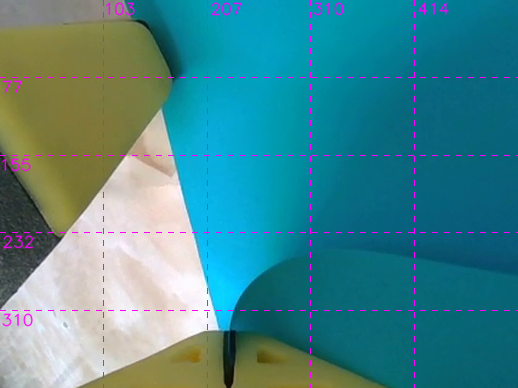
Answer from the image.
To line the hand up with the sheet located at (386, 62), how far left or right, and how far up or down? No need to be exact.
Roughly 22 millimetres right and 58 millimetres up.

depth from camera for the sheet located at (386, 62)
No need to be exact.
Estimated at 67 millimetres.

